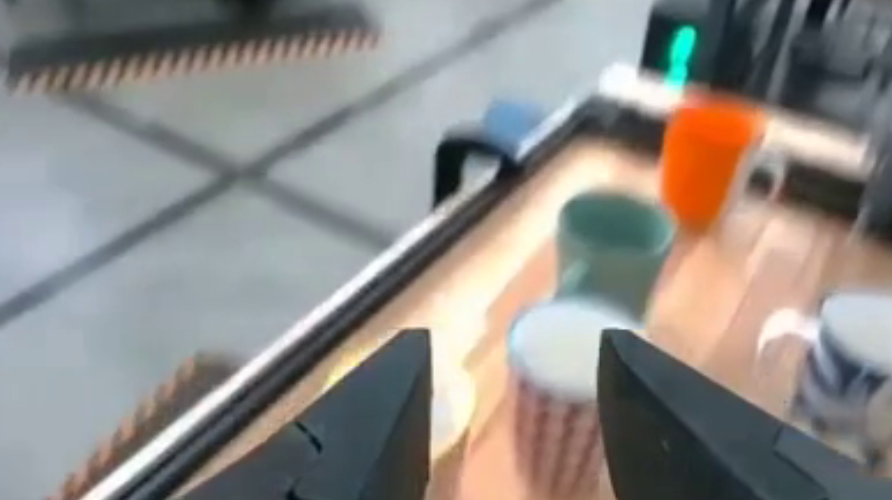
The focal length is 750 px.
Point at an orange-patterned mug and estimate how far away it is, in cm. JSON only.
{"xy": [715, 155], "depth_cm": 67.7}
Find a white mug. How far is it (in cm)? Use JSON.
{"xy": [883, 346], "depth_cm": 46.1}
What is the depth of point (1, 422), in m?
1.533
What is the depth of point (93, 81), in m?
2.779
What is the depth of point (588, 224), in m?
0.608
